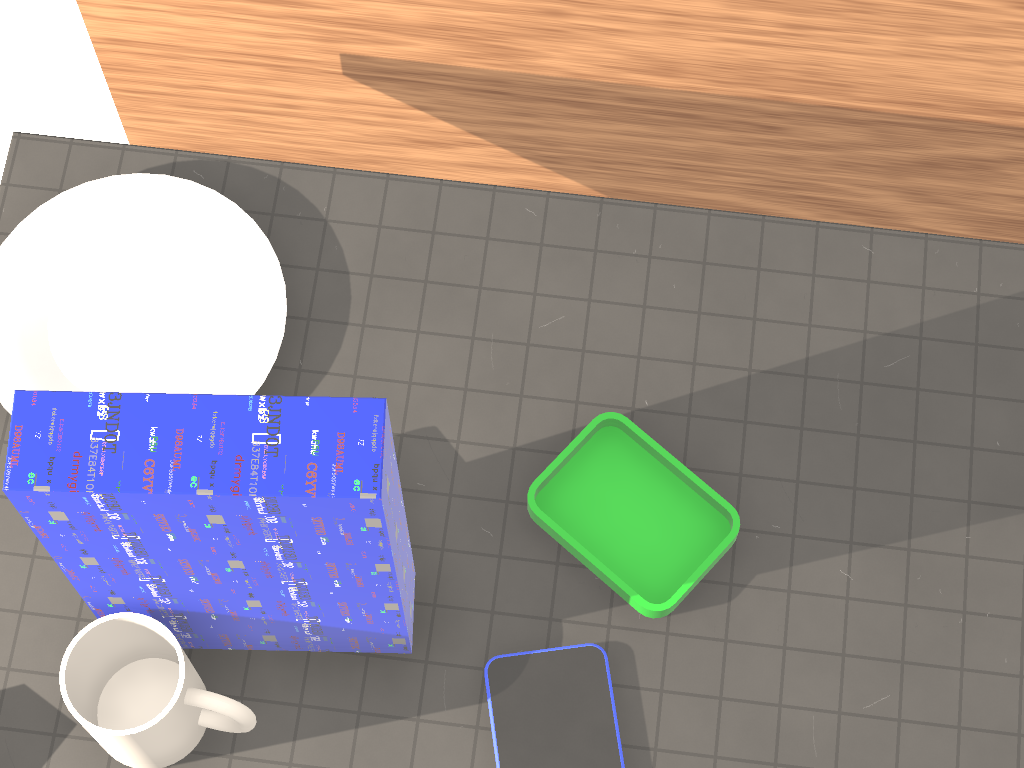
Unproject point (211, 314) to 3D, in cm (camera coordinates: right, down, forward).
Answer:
(-19.3, -4.5, 130.4)

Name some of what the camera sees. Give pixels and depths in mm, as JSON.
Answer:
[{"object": "box", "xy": [222, 514], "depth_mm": 977}, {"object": "mug", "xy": [136, 687], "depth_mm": 1214}]

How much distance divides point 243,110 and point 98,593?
618 mm

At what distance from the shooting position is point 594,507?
1256mm

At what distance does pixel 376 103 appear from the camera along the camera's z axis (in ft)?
5.235

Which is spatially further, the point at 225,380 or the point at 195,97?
the point at 195,97

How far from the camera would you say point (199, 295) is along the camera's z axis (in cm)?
130.9

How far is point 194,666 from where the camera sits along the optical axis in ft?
4.013

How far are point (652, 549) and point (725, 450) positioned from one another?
0.081m

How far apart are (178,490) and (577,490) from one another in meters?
0.368

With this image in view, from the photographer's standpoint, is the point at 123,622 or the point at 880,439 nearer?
the point at 123,622

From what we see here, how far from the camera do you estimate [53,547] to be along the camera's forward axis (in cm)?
103.6

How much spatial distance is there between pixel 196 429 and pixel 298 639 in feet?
0.893

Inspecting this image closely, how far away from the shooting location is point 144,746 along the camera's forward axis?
3.749ft

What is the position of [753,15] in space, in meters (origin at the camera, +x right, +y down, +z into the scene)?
(0.168, -0.256, 1.411)

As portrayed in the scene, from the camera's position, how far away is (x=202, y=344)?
1.296 meters

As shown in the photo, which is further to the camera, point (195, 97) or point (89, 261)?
point (195, 97)

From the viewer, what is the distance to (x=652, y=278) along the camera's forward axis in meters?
1.317
